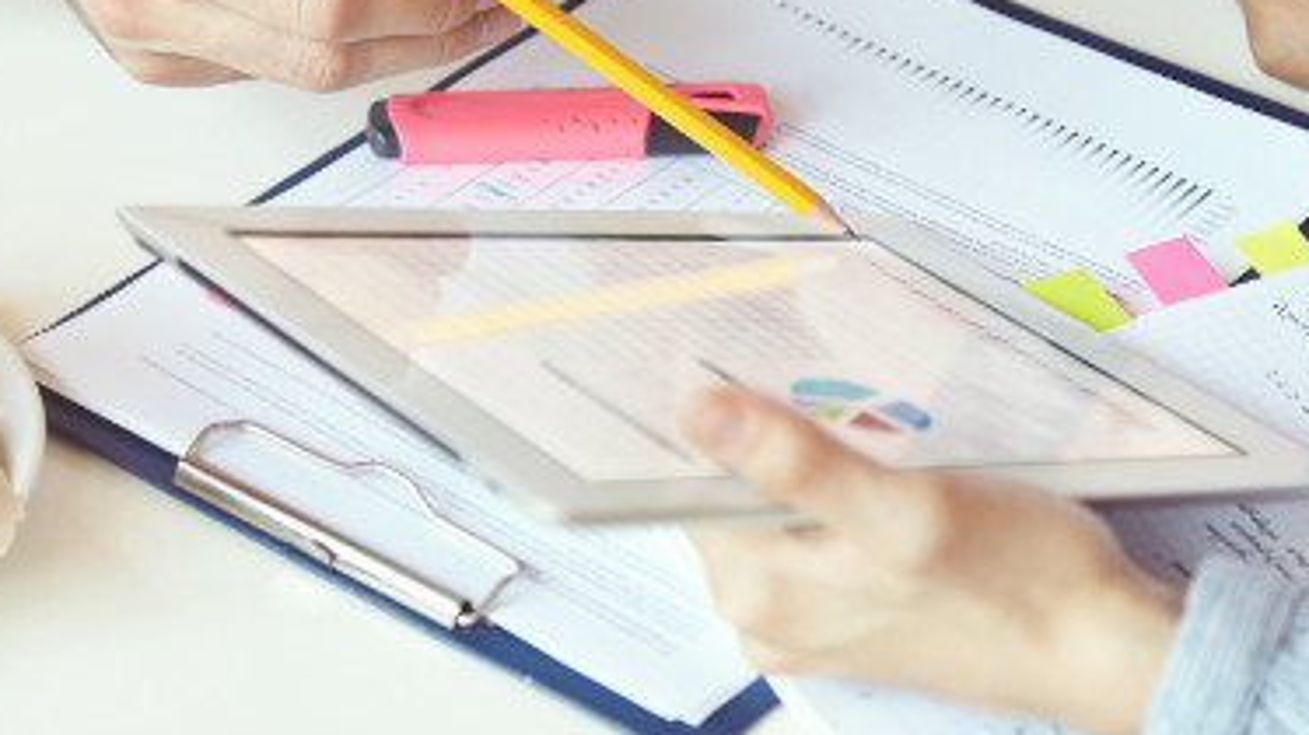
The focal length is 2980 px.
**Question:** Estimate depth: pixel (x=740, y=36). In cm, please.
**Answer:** I'd estimate 71.6 cm.

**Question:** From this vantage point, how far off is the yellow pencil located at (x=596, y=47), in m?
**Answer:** 0.641 m from the camera.

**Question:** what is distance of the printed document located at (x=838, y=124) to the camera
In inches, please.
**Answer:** The printed document located at (x=838, y=124) sits about 27.1 in away.

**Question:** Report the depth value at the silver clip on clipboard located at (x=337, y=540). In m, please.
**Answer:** 0.566 m from the camera.

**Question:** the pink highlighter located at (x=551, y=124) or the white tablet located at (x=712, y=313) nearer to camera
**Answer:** The white tablet is nearer the lens.

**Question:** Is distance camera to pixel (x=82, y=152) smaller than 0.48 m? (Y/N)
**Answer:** N

